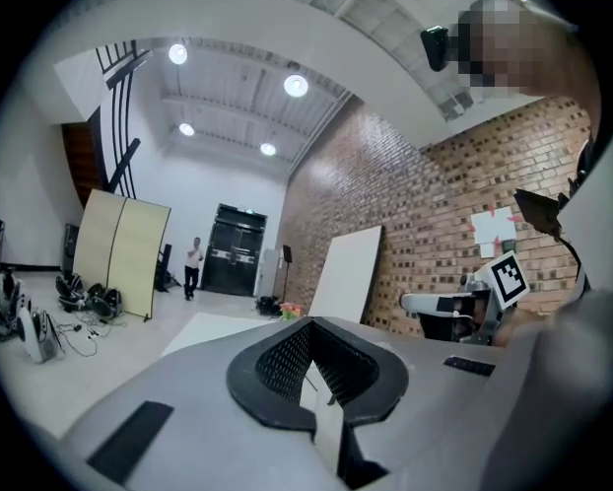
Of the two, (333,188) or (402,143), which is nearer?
(402,143)

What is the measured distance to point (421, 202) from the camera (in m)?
1.12

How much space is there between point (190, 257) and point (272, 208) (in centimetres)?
363.5

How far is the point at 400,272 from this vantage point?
120.6 cm

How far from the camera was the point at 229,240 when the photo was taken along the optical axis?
207.28 inches

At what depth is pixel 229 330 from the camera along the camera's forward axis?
0.78m

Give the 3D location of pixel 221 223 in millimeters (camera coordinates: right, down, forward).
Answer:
(-3212, -830, 5163)

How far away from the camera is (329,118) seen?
3.52m

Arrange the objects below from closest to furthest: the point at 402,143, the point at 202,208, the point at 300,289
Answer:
the point at 402,143
the point at 300,289
the point at 202,208

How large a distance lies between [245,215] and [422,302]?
6.14 m

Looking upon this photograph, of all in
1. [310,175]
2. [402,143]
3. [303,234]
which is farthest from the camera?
[310,175]

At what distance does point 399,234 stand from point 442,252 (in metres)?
0.45

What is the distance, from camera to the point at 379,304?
132.5 centimetres

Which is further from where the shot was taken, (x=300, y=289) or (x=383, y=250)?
(x=300, y=289)

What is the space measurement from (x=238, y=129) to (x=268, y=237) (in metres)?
4.46

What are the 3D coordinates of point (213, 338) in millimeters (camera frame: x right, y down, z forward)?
(-486, 486, 634)

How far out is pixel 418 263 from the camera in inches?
42.00

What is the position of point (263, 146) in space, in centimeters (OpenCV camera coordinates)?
(-152.7, -349.7, 459.0)

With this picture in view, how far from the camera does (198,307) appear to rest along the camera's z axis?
3027 mm

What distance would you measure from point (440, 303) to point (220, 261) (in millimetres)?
5957

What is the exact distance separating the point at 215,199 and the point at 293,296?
4.65m

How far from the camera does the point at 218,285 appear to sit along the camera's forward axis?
16.144 ft

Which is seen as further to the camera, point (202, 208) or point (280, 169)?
point (280, 169)
